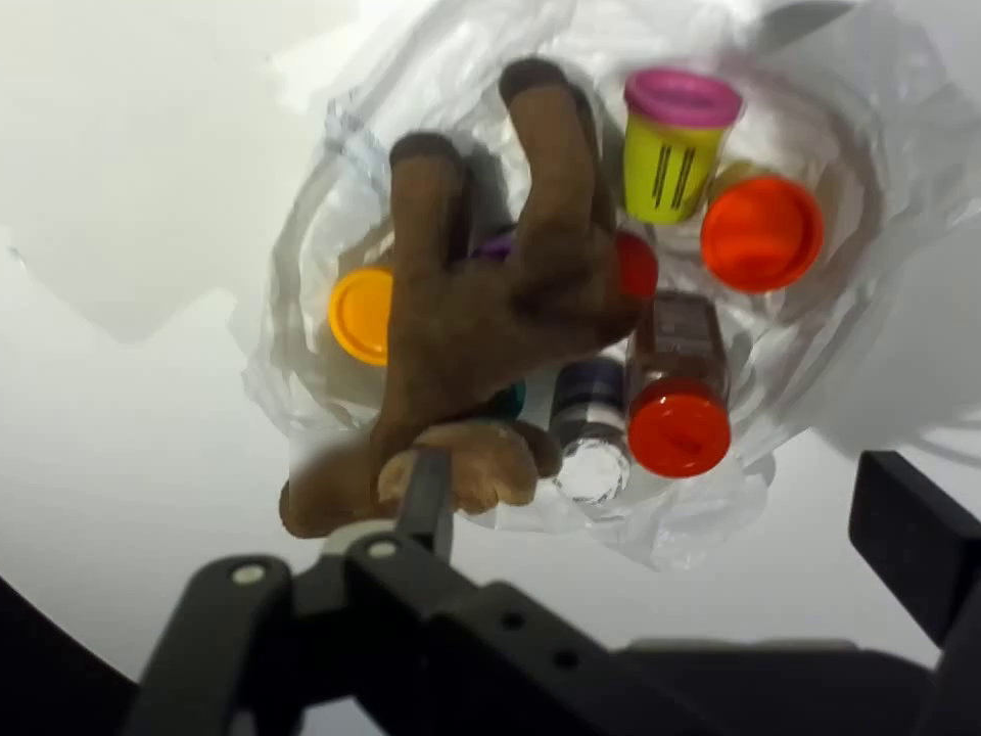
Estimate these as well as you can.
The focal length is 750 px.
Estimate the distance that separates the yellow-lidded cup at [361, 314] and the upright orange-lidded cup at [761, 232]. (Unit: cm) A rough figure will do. They're about 19 centimeters apart.
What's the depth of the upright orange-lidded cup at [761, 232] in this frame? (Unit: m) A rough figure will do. I'd estimate 0.33 meters.
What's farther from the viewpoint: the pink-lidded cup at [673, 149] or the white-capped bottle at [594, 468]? It's the white-capped bottle.
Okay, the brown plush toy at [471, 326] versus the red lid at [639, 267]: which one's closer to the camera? The brown plush toy is closest.
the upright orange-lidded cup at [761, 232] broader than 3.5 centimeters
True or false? True.
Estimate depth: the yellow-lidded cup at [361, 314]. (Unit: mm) It's 378 millimeters away.
